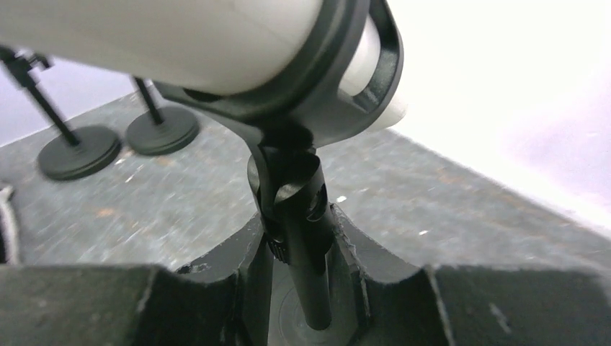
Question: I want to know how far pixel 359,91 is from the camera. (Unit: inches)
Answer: Close to 2.9 inches.

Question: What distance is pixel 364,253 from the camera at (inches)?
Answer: Roughly 3.4 inches from the viewpoint.

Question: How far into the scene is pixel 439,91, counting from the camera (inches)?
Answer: Estimated at 16.1 inches.

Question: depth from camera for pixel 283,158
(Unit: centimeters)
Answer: Close to 8.2 centimeters.

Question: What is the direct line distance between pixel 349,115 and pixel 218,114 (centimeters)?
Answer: It's about 3.0 centimeters.

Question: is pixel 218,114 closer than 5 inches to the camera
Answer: yes

